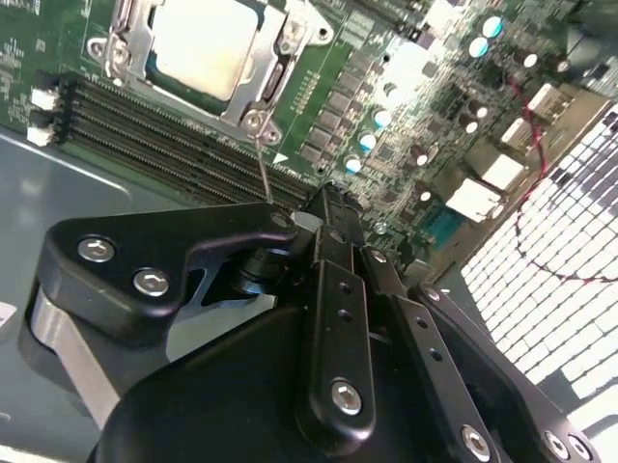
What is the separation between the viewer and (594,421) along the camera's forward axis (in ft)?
0.36

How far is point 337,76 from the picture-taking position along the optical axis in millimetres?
187

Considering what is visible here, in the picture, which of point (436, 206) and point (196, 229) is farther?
point (436, 206)

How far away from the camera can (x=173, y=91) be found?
19.0cm

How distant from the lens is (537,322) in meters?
0.15

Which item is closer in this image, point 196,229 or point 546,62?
point 196,229

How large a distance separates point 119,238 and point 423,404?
0.07m

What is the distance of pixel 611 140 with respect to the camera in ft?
0.49

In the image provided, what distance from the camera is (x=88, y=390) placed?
6.5 cm

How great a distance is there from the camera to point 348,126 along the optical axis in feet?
0.65

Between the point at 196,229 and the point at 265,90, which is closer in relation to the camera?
the point at 196,229

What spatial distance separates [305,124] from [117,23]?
98 mm

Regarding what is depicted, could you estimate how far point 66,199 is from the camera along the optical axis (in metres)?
0.20

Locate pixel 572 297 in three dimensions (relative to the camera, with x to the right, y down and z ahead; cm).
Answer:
(9.6, 2.5, 13.8)

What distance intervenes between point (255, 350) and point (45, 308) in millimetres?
39

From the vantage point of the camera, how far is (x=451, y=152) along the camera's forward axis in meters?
0.21

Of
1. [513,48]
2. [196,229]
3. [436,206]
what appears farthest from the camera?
[436,206]

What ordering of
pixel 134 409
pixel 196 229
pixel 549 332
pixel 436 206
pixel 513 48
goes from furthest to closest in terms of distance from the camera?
pixel 436 206 → pixel 513 48 → pixel 549 332 → pixel 196 229 → pixel 134 409

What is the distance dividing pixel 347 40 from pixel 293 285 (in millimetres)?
127

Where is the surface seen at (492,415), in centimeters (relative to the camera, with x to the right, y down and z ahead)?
(4.4, 4.4, 9.0)

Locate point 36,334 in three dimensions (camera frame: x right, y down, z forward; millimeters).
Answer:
(-53, 20, 74)

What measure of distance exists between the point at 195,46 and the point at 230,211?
0.11 meters

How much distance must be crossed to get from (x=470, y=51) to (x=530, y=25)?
0.03 metres
